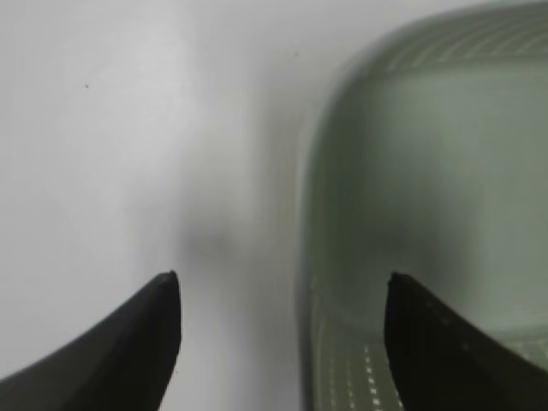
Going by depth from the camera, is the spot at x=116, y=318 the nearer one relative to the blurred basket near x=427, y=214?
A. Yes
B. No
A.
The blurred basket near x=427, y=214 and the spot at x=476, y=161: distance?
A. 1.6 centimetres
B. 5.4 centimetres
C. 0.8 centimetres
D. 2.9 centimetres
D.
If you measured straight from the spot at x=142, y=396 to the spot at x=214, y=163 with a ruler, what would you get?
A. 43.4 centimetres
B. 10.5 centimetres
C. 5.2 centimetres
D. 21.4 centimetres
B.
